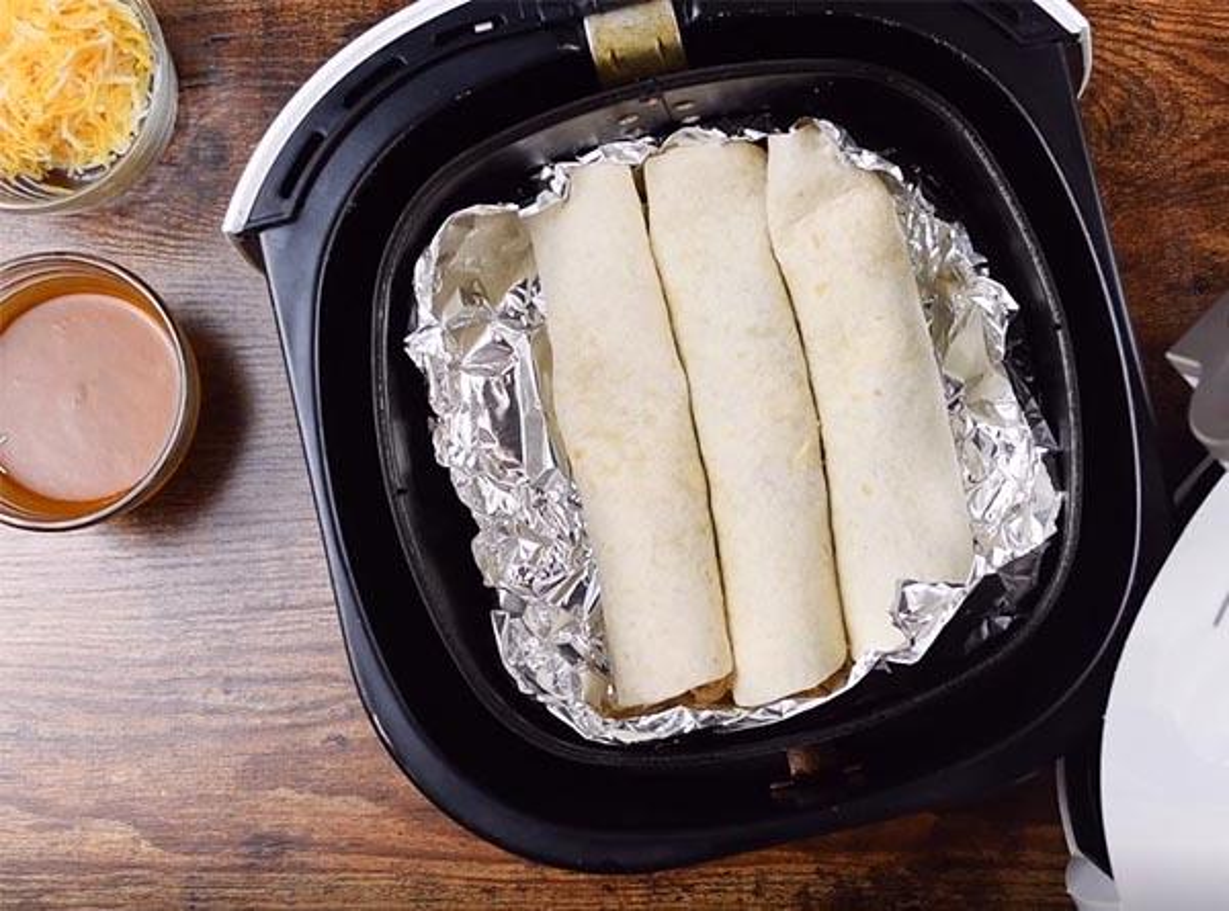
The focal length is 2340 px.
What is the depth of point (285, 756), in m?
0.74
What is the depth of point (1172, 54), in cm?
73.4
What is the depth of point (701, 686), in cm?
69.8
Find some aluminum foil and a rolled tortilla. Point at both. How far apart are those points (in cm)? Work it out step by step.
Aluminum foil: pixel (547, 508), depth ≈ 71.2 cm
Rolled tortilla: pixel (748, 418), depth ≈ 69.8 cm
Gap across the image ≈ 6.6 cm
Depth gap = 71.2 - 69.8 = 1.4 cm
Total distance = √(gap across the image² + depth gap²) = √(6.6² + 1.4²) = 6.7 cm
